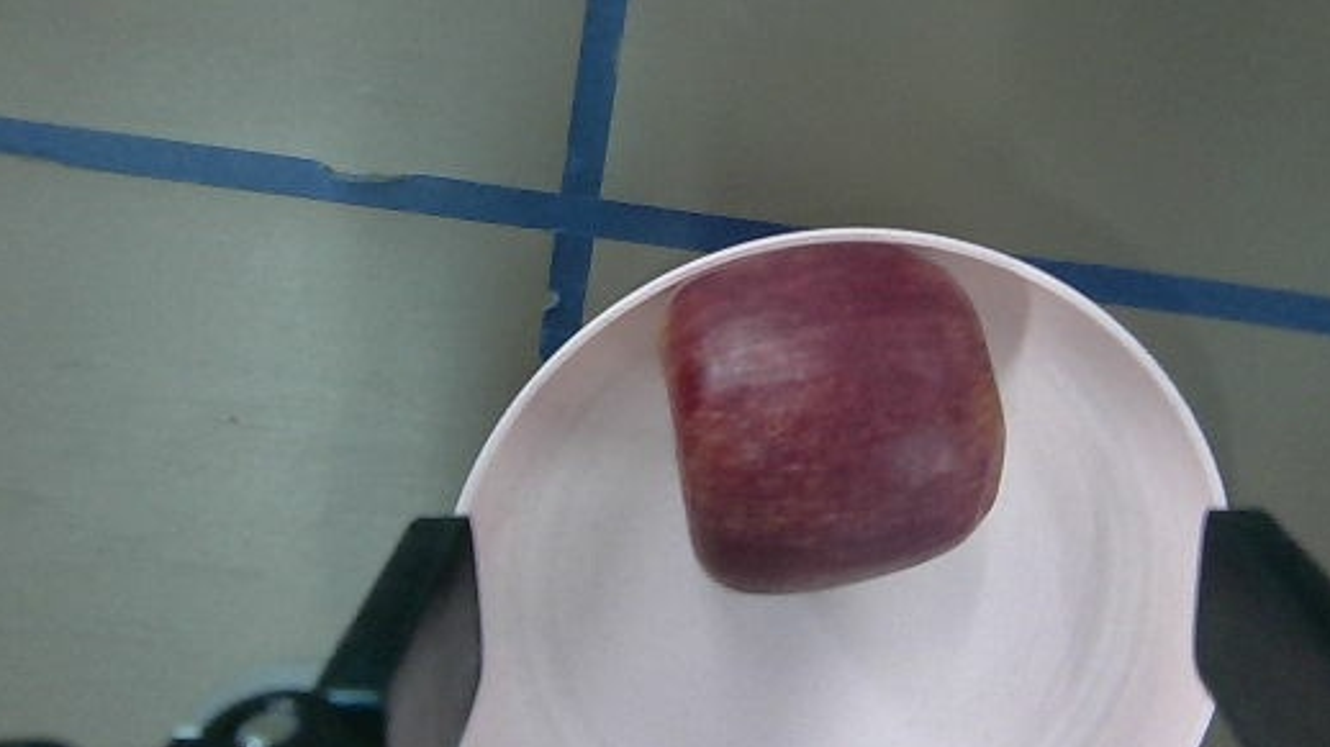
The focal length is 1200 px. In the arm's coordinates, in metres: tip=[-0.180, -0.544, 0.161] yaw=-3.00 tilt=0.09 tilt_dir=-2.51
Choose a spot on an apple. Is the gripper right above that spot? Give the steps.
Apple: at (838, 417)
Spot straight below the gripper: (787, 404)
Gap right in the image ≈ 0.009 m
Gap up in the image ≈ -0.002 m
Image right, in the arm's axes = (cos(yaw), sin(yaw)) = (cos(-3.00), sin(-3.00)) = (-0.990, -0.141)
Image up, in the arm's axes = (-sin(yaw), cos(yaw)) = (0.141, -0.990)
Move = gap right × image right + gap up × image up = 0.009 × (-0.990, -0.141) + (-0.002) × (0.141, -0.990) = (-0.009, 0.001) m
New position = tip + move = (-0.180, -0.544) + (-0.009, 0.001) = (-0.189, -0.543) m
Distance to move = √((-0.009)² + 0.001²) = 0.009 m
Lined up (within 0.02 m)? 0.009 < 0.02, so yes
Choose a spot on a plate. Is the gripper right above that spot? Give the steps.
Plate: at (987, 712)
Spot straight below the gripper: (787, 404)
Gap right in the image ≈ 0.059 m
Gap up in the image ≈ -0.110 m
Image right, in the arm's axes = (cos(yaw), sin(yaw)) = (cos(-3.00), sin(-3.00)) = (-0.990, -0.141)
Image up, in the arm's axes = (-sin(yaw), cos(yaw)) = (0.141, -0.990)
Move = gap right × image right + gap up × image up = 0.059 × (-0.990, -0.141) + (-0.110) × (0.141, -0.990) = (-0.074, 0.101) m
New position = tip + move = (-0.180, -0.544) + (-0.074, 0.101) = (-0.254, -0.443) m
Distance to move = √((-0.074)² + 0.101²) = 0.125 m
Lined up (within 0.02 m)? 0.125 ≥ 0.02, so no
